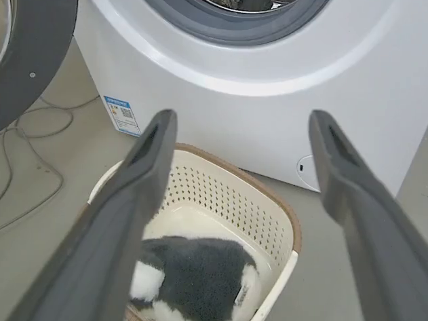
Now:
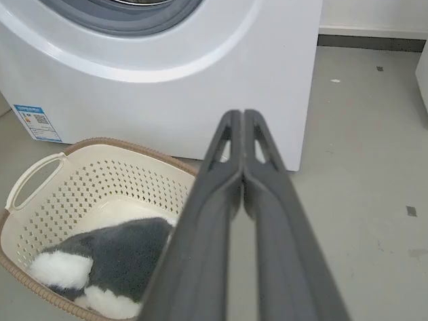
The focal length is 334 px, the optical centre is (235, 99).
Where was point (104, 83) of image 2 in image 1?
[194, 89]
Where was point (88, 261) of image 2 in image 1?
[160, 275]
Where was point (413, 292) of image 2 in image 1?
out of view
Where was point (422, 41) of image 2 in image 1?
out of view
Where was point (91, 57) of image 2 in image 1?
[185, 61]
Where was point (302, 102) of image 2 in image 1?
[413, 141]
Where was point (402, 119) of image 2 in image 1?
out of view
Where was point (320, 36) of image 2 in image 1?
hidden
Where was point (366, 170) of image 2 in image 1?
out of view
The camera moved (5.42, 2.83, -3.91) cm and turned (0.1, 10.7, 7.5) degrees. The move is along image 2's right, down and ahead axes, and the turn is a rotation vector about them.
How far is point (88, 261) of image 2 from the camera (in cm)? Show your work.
Same point in image 1: (160, 275)
Lens distortion: small
Corrected for the turn = (160, 275) rotated by (-0.1, -10.7, -7.5) degrees = (117, 299)
Parallax in y = 299 − 261 = 38 px
Pixels from centre = 299 − 99 = 200 px
Depth = (focal length × move down − pixels from centre × move ahead) / parallax = (334 × 2.83 − 200 × (-3.91)) / 38 = (945.22 − (-782)) / 38 = 1727.22 / 38 = 45.5 cm
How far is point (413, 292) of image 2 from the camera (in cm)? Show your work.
Same point in image 1: out of view, so can't triangulate
Depth by eye ≈ 52.1 cm
